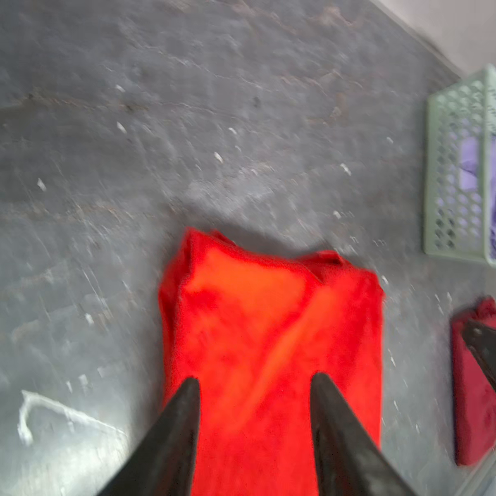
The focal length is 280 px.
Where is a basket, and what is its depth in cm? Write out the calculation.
Pixel: (486, 178)
Edge pixels: (484, 263), (489, 65)
Size in pixels = √((489 - 484)² + (263 - 65)²) = 198 px
True size ≈ 24.6 cm
Distance from the camera = focal length · true size / size in pixels = 280 · 24.6 / 198 = 34.8 cm
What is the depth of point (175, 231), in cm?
20.5
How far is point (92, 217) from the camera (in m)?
0.175
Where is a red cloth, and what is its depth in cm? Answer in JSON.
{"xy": [266, 321], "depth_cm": 21.7}
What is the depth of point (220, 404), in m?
0.191
